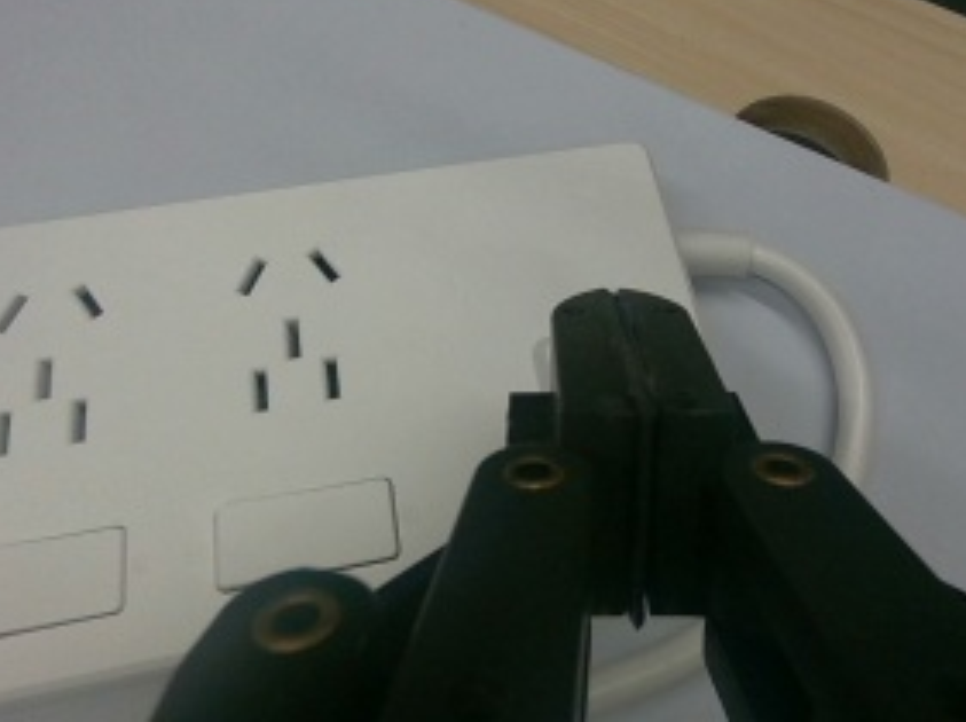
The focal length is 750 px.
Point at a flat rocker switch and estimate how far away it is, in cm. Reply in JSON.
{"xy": [304, 531], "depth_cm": 12.5}
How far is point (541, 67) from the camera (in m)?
0.203
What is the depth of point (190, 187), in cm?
18.2
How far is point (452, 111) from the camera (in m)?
0.195
